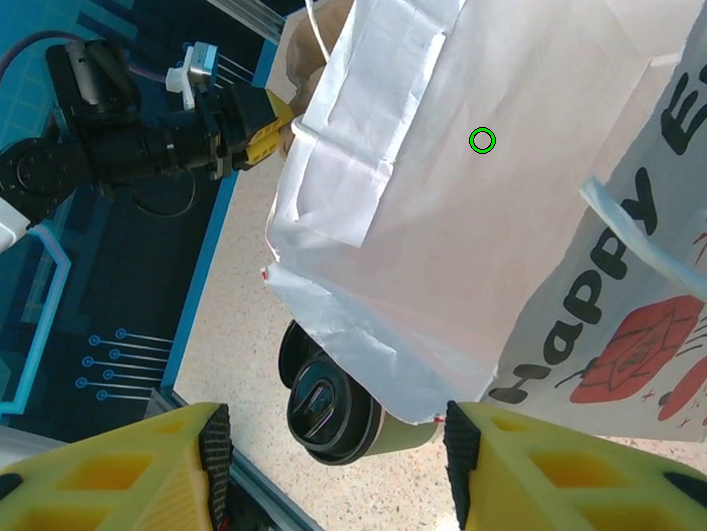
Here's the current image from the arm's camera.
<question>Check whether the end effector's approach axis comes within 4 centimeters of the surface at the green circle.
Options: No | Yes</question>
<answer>No</answer>
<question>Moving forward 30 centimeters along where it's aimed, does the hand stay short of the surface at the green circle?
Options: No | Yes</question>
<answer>No</answer>
